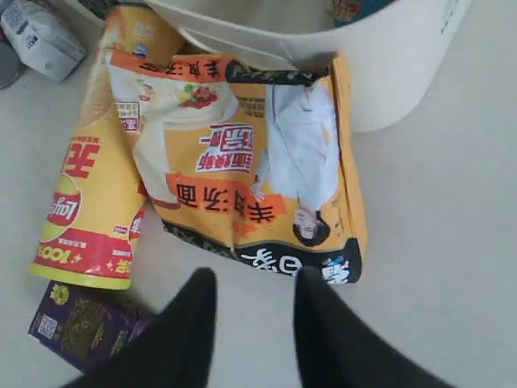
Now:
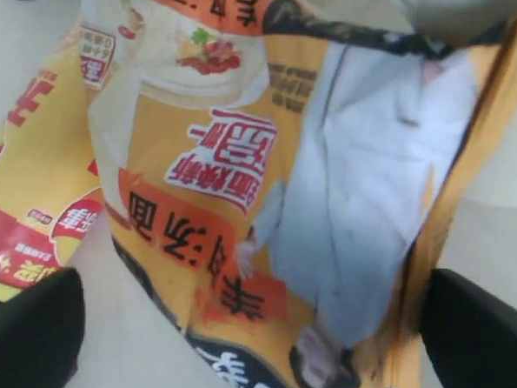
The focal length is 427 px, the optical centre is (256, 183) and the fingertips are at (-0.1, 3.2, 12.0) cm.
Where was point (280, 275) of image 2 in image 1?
[277, 191]
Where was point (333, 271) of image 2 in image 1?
[301, 178]
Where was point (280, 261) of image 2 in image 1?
[275, 185]
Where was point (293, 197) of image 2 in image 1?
[272, 155]
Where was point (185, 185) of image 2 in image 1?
[208, 170]
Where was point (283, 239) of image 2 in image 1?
[273, 174]
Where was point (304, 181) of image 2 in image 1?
[274, 146]
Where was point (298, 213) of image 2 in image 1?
[276, 161]
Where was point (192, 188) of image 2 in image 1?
[213, 170]
